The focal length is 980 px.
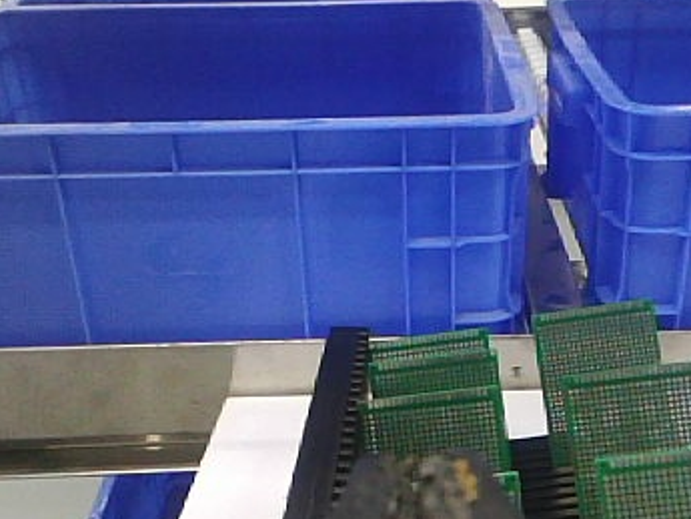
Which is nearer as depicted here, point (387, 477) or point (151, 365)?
point (387, 477)

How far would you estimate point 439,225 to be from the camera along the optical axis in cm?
58.9

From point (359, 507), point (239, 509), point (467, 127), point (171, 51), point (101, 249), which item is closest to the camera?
point (359, 507)

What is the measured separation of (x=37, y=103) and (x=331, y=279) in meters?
0.395

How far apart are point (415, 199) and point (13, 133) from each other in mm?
229

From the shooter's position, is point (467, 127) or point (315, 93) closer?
point (467, 127)

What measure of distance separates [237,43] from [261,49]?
0.021 m

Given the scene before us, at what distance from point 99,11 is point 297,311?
37.1 cm

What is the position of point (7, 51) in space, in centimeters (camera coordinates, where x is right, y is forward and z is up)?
(-27.6, 84.0, 17.0)

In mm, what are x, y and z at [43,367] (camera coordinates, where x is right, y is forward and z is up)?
(-189, 633, -68)

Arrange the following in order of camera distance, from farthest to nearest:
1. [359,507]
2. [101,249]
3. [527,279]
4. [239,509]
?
[527,279], [101,249], [239,509], [359,507]

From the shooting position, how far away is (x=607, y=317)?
471mm

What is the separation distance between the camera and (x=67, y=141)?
1.875ft

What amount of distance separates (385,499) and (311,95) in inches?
30.54

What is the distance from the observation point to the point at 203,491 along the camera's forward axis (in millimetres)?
519

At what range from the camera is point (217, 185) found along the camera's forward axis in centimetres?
58.3

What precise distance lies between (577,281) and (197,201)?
0.878 feet

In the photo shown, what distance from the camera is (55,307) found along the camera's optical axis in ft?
2.056

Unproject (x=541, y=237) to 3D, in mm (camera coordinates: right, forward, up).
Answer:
(152, 753, 17)

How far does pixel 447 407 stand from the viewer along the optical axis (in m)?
0.405

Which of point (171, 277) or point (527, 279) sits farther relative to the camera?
point (527, 279)

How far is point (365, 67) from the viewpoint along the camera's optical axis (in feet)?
2.803

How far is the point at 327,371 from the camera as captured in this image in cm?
43.8
